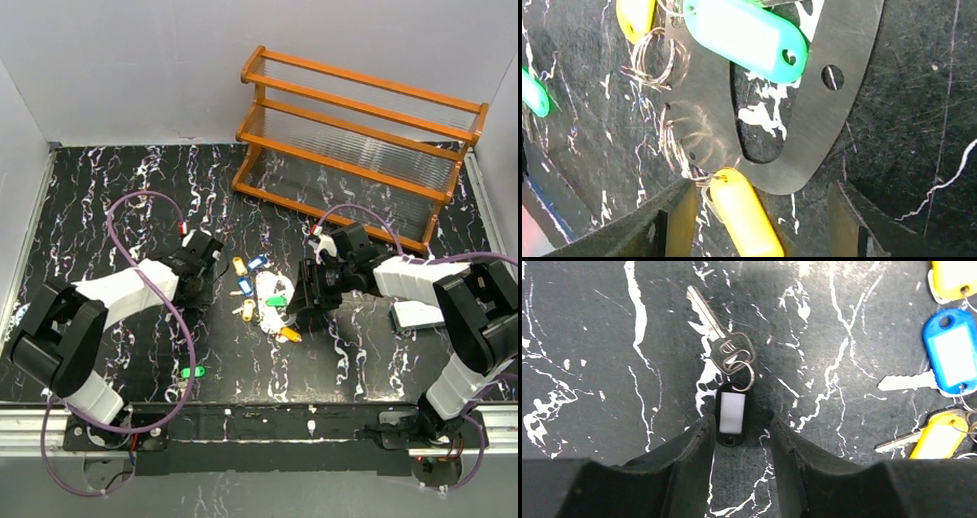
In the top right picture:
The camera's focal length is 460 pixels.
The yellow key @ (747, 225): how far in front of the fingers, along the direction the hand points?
0.009 m
